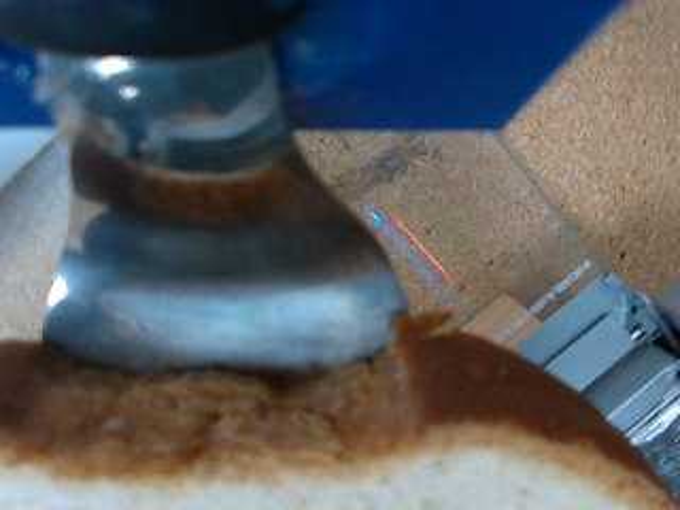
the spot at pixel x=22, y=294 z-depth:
0.234 metres
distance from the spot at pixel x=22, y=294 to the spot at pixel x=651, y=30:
0.251 metres
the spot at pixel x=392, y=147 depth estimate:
0.242 metres
